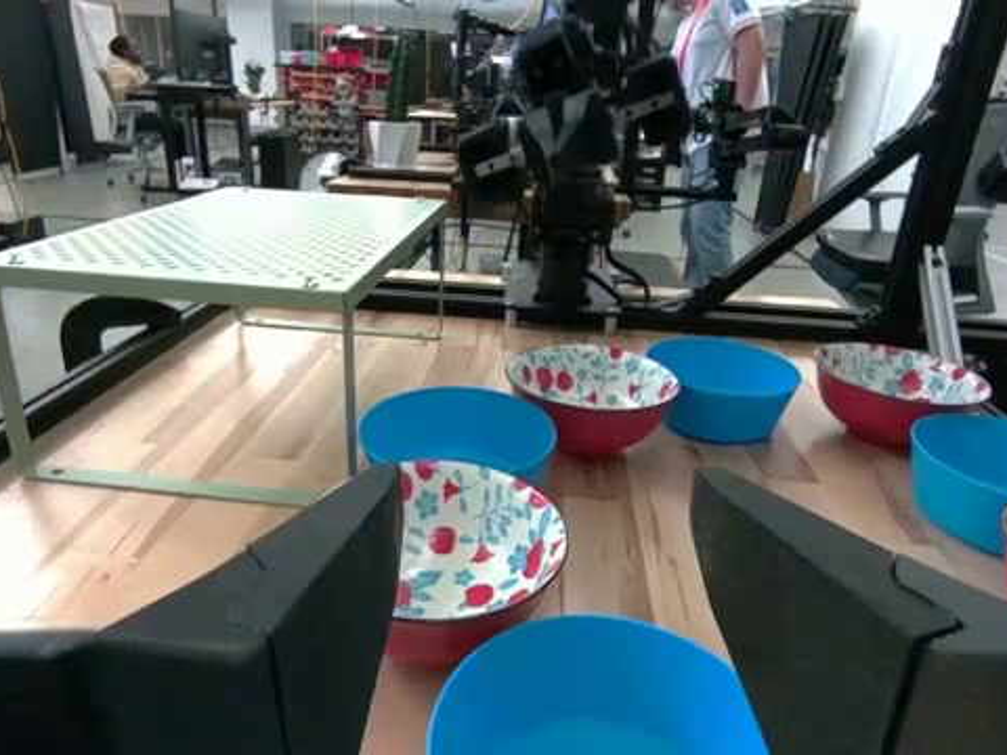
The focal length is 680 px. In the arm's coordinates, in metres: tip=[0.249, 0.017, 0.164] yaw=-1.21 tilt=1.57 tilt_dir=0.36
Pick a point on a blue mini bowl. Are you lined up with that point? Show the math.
Blue mini bowl: pixel (473, 426)
Where the gripper would land if lowered vertically: below the picture
Gap right in the picture ≈ -0.022 m
Gap up in the picture ≈ 0.321 m
Picture right, in the arm's axes = (cos(yaw), sin(yaw)) = (cos(-1.21), sin(-1.21)) = (0.353, -0.936)
Picture up, in the arm's axes = (-sin(yaw), cos(yaw)) = (0.936, 0.353)
Move = gap right × picture right + gap up × picture up = -0.022 × (0.353, -0.936) + 0.321 × (0.936, 0.353) = (0.293, 0.134) m
New position = tip + move = (0.249, 0.017) + (0.293, 0.134) = (0.542, 0.151) m
Distance to move = √(0.293² + 0.134²) = 0.322 m
Lined up (within 0.02 m)? 0.322 ≥ 0.02, so no
